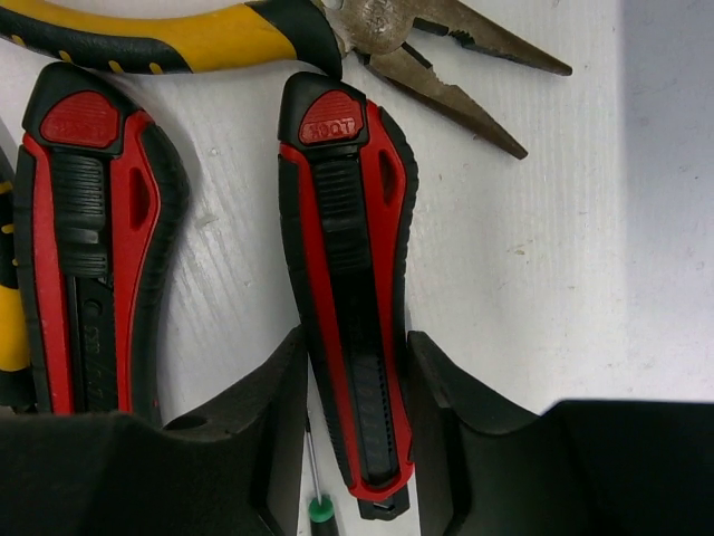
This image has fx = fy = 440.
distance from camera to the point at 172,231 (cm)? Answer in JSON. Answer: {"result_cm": 11.9}
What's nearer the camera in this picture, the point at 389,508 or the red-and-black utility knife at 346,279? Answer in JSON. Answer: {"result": "red-and-black utility knife at 346,279"}
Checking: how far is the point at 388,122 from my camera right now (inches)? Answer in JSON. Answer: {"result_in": 4.6}
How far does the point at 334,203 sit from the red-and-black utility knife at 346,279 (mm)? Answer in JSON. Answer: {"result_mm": 22}
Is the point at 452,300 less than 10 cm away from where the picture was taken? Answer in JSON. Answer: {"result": false}
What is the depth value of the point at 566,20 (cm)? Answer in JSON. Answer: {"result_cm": 12.8}
